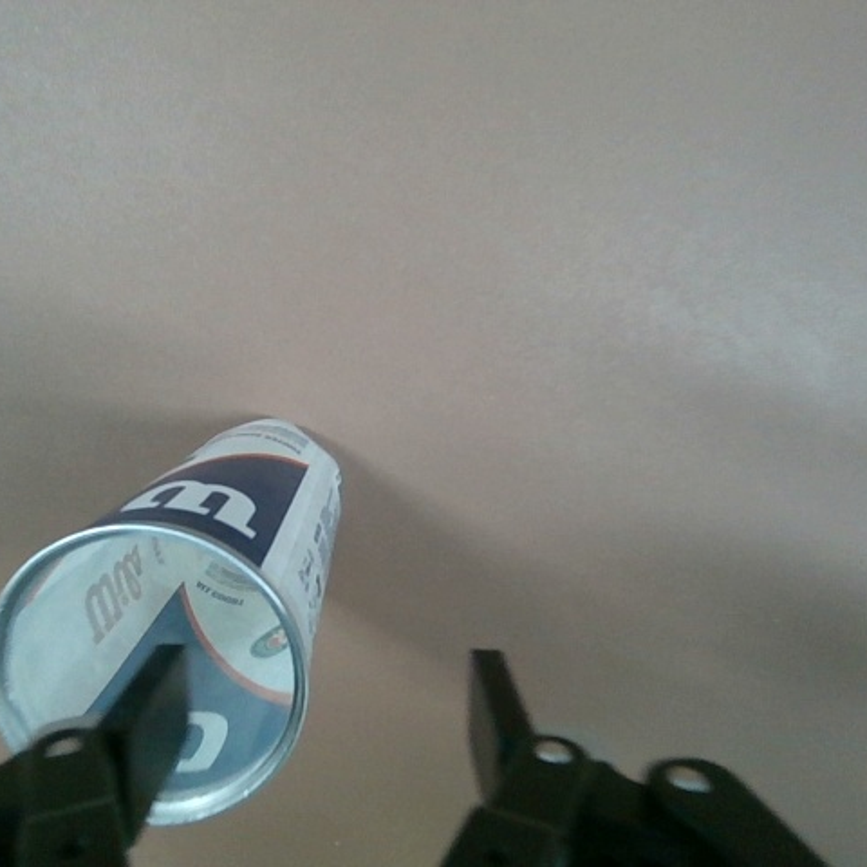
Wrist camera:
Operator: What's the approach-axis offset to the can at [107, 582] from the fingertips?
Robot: 6.3 cm.
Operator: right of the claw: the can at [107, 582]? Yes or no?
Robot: No.
